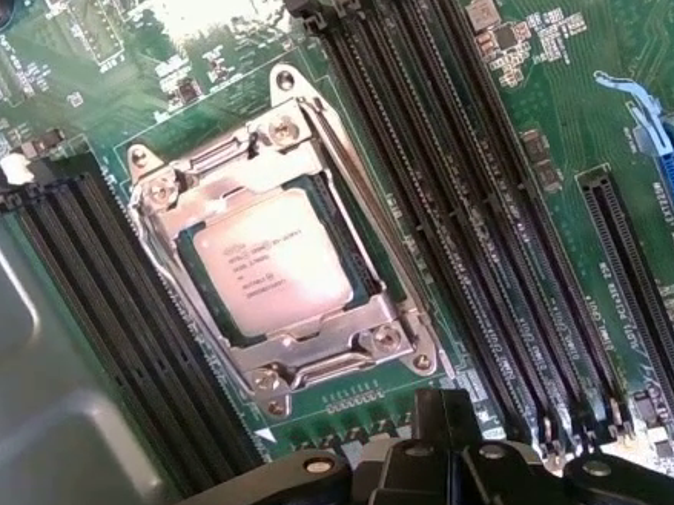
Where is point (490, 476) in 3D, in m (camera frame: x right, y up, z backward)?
(0.025, -0.036, -0.097)

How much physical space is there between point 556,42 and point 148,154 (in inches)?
4.94

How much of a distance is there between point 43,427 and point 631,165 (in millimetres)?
202

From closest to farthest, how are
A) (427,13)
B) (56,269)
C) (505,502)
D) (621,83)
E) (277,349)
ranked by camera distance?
(505,502)
(621,83)
(427,13)
(277,349)
(56,269)

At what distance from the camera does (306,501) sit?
0.098 m

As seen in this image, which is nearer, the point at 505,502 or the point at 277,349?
the point at 505,502

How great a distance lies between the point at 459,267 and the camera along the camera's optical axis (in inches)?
6.77

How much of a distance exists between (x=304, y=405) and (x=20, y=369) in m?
0.095

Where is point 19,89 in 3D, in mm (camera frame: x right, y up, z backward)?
(-102, 53, -202)

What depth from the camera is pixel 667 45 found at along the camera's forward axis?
0.461ft

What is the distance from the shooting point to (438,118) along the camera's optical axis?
15.8cm

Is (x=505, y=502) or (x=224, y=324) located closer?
(x=505, y=502)

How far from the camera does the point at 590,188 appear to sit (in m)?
0.149

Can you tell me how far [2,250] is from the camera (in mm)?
217

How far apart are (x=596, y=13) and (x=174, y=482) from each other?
0.705 feet

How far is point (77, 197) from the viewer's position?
8.00 inches

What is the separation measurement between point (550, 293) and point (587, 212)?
0.025 m

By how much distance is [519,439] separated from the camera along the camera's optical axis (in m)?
0.182

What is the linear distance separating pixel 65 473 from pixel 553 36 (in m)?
0.206

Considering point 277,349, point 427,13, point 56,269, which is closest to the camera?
point 427,13

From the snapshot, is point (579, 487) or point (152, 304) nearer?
point (579, 487)

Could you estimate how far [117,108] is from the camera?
19.3 cm

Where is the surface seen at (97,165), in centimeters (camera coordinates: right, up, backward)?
(-7.7, 2.8, -20.2)
